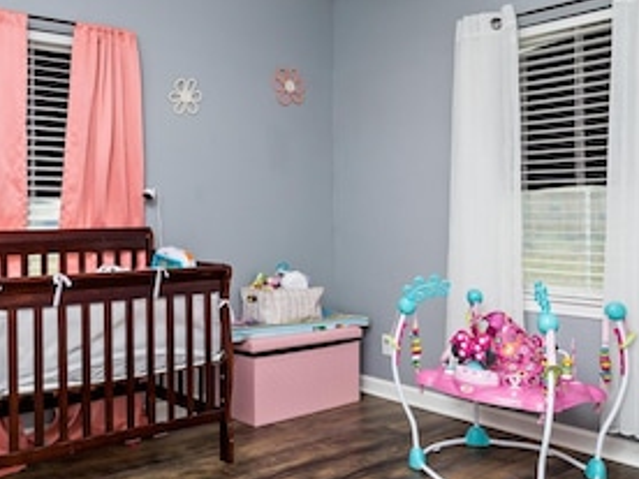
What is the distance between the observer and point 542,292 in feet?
9.73

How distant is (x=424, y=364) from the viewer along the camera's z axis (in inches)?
162

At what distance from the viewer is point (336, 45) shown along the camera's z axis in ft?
15.2

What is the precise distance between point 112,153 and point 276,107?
3.93 ft

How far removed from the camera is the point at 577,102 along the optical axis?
351cm

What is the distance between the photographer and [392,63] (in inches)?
169

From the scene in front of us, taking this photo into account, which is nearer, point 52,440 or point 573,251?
point 52,440

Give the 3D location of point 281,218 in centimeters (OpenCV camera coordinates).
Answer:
(-25, -13, 435)

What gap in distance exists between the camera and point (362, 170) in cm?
449

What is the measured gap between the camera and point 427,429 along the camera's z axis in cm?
375

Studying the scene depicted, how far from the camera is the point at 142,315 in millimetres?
2933

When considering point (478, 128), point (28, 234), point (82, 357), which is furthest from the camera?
point (478, 128)

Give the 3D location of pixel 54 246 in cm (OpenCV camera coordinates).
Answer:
(-130, 3, 330)

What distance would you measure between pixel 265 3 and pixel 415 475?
280 cm

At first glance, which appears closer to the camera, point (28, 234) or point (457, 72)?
point (28, 234)

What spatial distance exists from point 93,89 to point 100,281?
1.20 metres

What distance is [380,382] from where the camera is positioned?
4362mm

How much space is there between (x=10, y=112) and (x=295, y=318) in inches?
75.5

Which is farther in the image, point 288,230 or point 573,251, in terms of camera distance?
point 288,230

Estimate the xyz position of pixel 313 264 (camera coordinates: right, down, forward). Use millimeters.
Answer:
(-56, 161, 4548)

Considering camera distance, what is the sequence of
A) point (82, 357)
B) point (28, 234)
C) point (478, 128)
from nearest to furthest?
point (82, 357) < point (28, 234) < point (478, 128)

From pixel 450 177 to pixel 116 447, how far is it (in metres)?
2.23

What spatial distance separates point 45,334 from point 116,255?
39.2 inches
